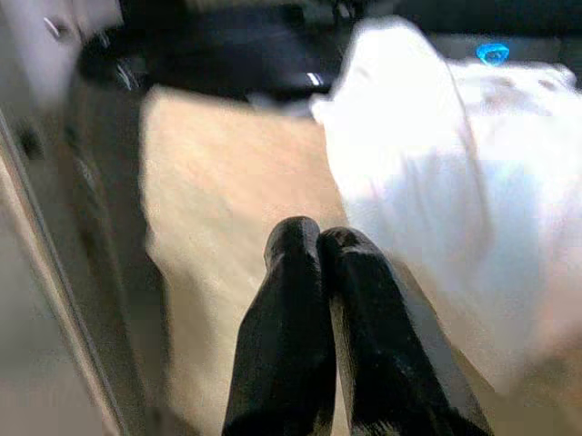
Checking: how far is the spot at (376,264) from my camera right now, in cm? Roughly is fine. 7 centimetres
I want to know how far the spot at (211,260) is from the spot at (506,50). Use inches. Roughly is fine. 18 inches
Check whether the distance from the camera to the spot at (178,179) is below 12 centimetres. no
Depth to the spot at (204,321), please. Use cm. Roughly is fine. 24 centimetres
